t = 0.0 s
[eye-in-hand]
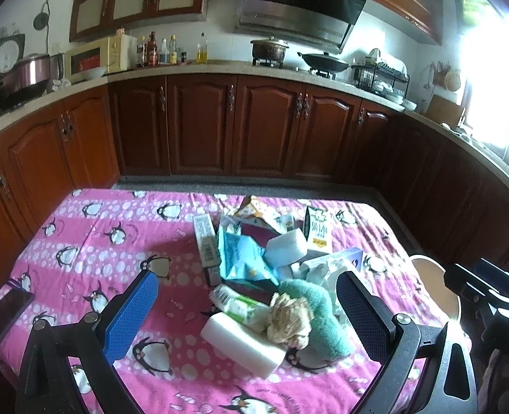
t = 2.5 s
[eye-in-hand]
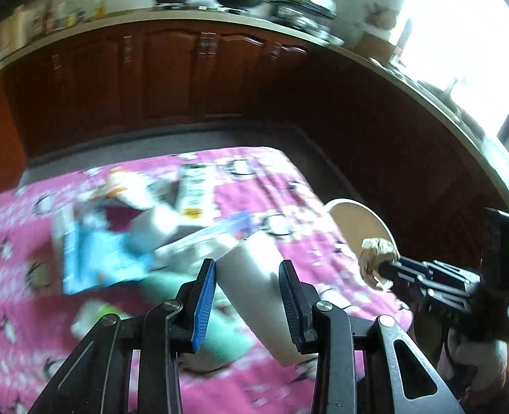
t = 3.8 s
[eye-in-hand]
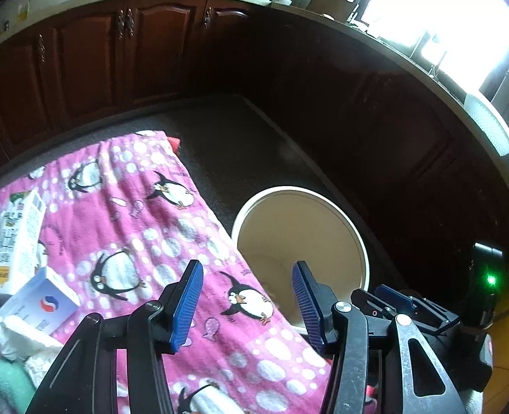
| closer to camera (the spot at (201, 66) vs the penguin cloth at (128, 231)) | the penguin cloth at (128, 231) |
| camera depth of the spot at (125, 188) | 211 millimetres |
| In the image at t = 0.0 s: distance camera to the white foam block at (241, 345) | 181 millimetres |
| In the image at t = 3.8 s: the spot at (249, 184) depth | 1007 millimetres |
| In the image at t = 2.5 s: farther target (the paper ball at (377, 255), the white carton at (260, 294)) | the paper ball |
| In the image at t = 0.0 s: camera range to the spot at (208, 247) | 285 millimetres |
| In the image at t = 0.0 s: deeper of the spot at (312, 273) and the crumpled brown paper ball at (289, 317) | the spot at (312, 273) |
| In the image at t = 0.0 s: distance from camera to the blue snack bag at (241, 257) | 255 millimetres |
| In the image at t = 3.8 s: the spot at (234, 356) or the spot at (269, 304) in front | the spot at (234, 356) |
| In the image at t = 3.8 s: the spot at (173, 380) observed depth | 122 millimetres |
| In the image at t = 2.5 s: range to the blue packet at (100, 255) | 174 millimetres |
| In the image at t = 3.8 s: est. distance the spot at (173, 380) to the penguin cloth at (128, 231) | 146 millimetres |
